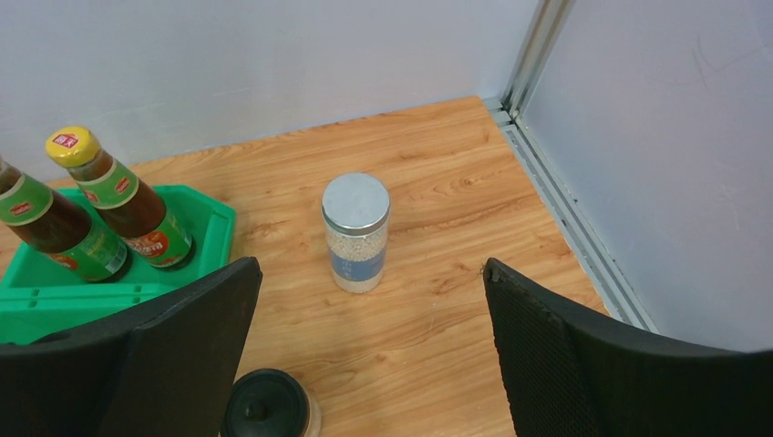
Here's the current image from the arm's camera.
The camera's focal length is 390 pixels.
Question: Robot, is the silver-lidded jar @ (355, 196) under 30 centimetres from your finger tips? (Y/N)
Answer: Y.

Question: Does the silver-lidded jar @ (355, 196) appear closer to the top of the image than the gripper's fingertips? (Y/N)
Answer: Y.

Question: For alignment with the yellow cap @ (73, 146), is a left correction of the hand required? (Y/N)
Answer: Y.

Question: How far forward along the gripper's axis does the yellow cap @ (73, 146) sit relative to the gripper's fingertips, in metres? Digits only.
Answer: 0.145

